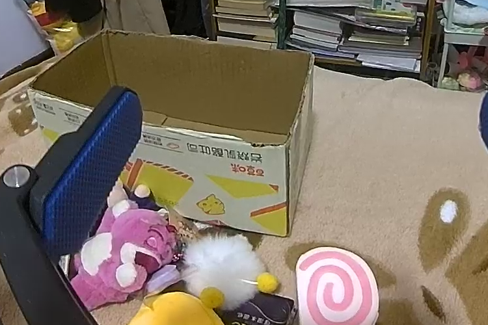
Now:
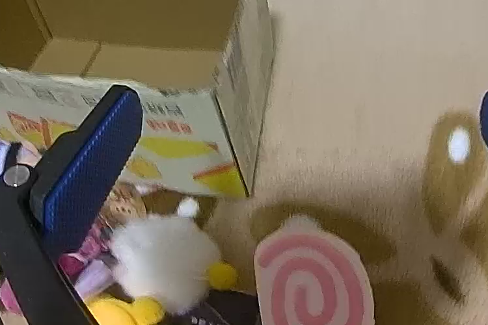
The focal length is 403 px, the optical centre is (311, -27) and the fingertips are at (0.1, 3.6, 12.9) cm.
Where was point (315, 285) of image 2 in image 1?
[339, 283]
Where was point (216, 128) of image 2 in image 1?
[282, 174]
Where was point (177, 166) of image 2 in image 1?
[241, 204]
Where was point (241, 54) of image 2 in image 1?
[299, 131]
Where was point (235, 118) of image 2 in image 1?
[292, 171]
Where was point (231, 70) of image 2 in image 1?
[295, 137]
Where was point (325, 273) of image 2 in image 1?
[347, 276]
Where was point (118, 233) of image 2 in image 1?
[191, 246]
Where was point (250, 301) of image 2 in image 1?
[285, 302]
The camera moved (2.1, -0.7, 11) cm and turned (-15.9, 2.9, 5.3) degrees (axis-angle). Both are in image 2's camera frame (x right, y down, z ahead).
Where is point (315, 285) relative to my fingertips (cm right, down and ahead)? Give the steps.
In image 1: (339, 283)
Lens distortion: too large to triangulate
Estimated depth ~ 14.5 cm
Right of the camera ~ 0.2 cm
Down from the camera ~ 14.5 cm
Offset = (right, down, depth) - fingertips = (0.2, 14.5, 14.5) - (0.1, 3.6, 12.9) = (0.1, 10.9, 1.6) cm
Between the fingers? no
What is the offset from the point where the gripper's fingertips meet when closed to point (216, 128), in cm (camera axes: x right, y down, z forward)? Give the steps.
In image 1: (282, 174)
Lens distortion: too large to triangulate
Estimated depth ~ 18.4 cm
Right of the camera ~ -4.7 cm
Down from the camera ~ 7.6 cm
Offset = (right, down, depth) - fingertips = (-4.7, 7.6, 18.4) - (0.1, 3.6, 12.9) = (-4.8, 4.0, 5.5) cm
Between the fingers? no
